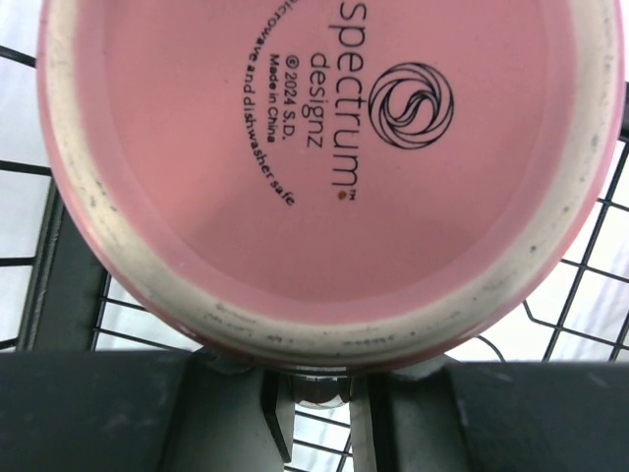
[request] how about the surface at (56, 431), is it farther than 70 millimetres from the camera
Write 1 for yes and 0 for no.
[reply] 0
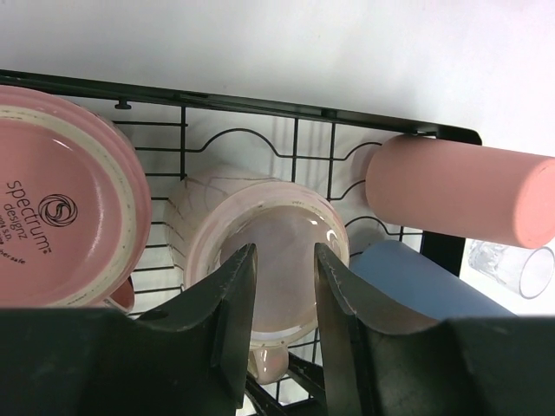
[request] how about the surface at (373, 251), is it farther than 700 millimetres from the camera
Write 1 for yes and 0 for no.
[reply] 0
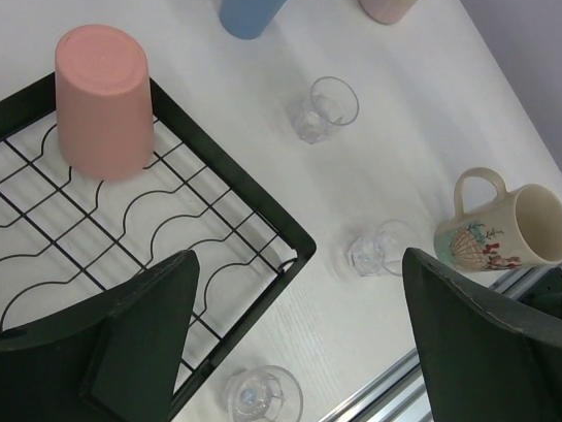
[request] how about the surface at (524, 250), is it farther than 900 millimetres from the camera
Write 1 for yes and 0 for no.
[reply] 0
